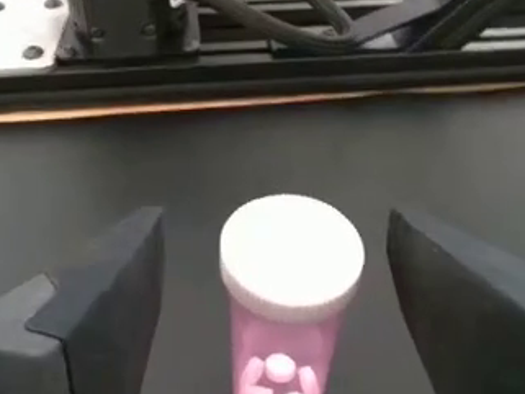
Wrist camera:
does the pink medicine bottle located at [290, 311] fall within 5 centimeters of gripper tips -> Yes.
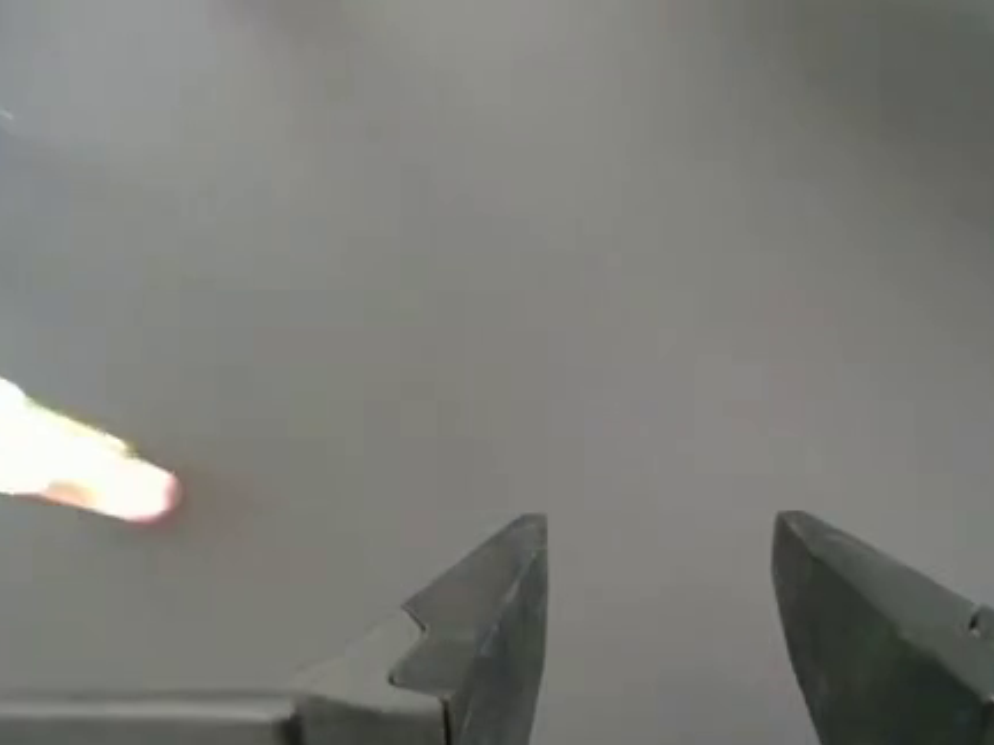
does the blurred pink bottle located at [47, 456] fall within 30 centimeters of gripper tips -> Yes.
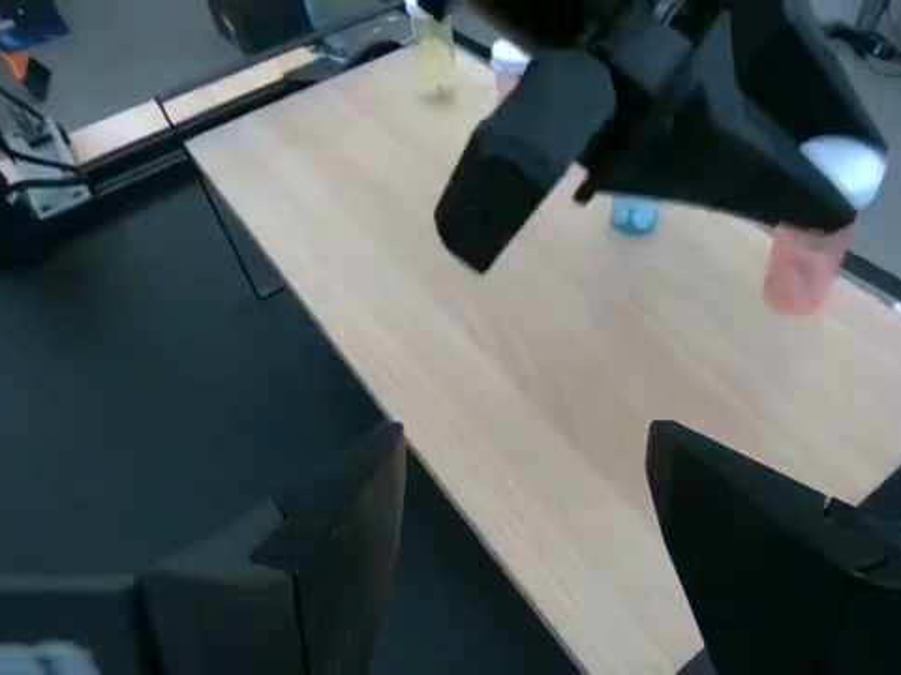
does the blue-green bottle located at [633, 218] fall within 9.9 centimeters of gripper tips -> No.
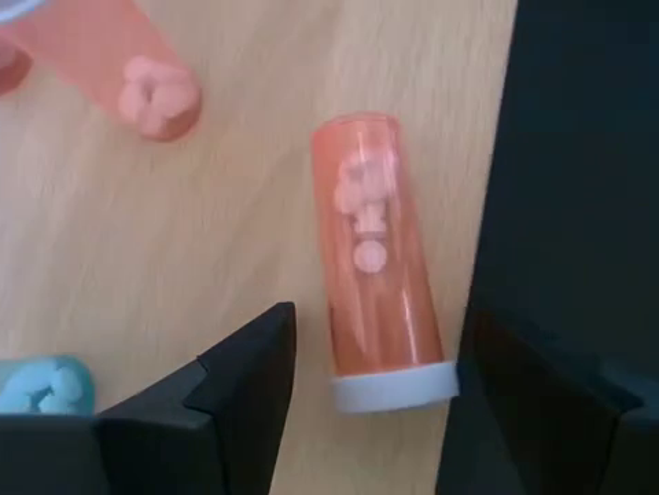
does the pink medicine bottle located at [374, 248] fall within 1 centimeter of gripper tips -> No.
